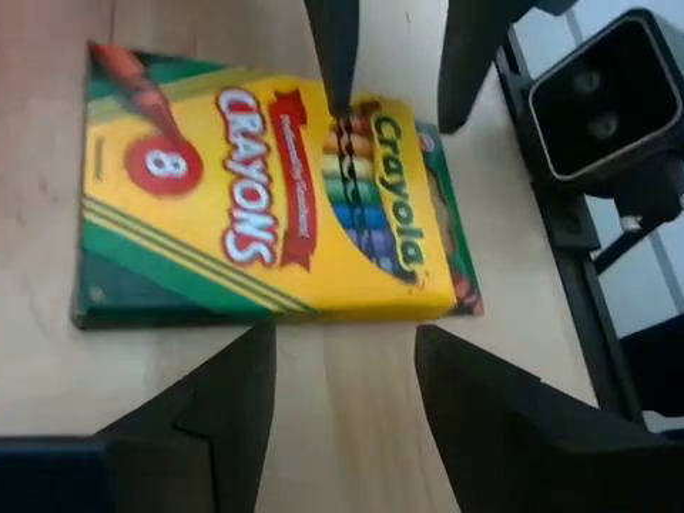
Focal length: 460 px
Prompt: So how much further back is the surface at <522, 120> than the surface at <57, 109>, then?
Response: 8.0 cm

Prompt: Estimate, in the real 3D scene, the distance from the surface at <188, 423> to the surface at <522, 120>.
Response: 17.2 cm

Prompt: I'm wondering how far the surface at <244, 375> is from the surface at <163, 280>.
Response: 3.4 cm

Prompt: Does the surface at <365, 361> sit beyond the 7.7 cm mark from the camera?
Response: Yes

